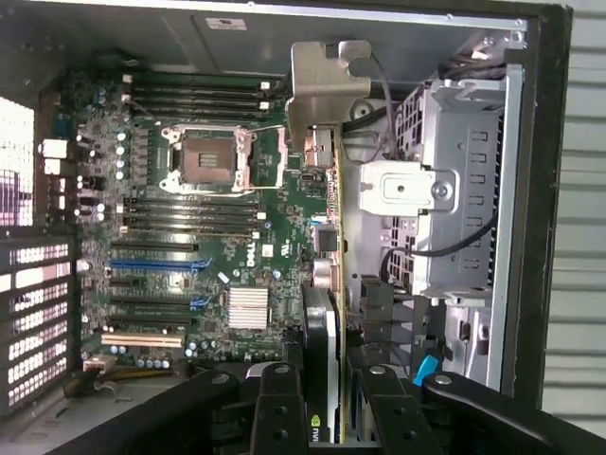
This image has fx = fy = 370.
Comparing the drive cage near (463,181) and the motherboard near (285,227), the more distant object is the motherboard.
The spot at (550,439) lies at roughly 8 cm from the camera.
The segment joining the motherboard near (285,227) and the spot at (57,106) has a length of 27 cm.
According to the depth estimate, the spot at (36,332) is 35 cm from the camera.
